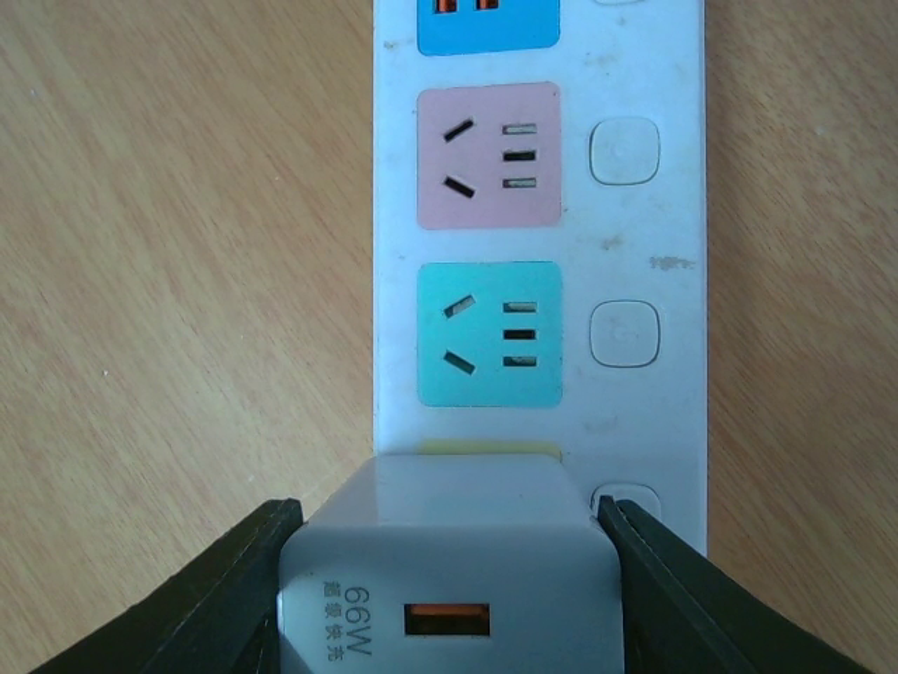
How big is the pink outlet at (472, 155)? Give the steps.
True size ~ 3.3 cm
Opposite edges: (418, 155), (560, 155)
Apparent size = 560 - 418 = 142 px
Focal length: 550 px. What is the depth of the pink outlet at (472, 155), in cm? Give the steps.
Depth = focal length * true size / apparent size = 550 * 3.3 / 142 = 12.8 cm
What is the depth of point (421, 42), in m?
0.132
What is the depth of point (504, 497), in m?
0.092
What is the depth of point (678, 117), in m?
0.121
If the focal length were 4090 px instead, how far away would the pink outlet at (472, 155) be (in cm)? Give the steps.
Depth = focal length * true size / apparent size = 4090 * 3.3 / 142 = 95.0 cm
